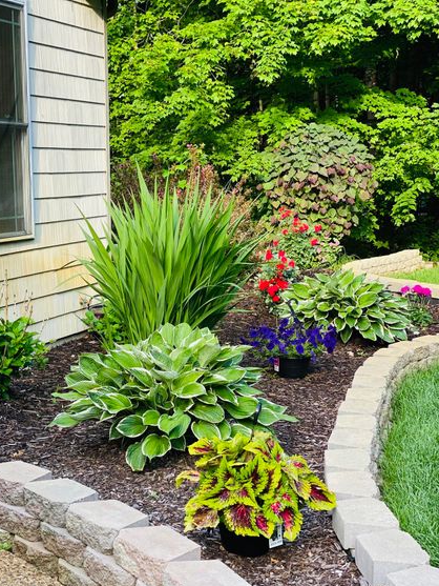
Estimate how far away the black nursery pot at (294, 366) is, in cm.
494.1
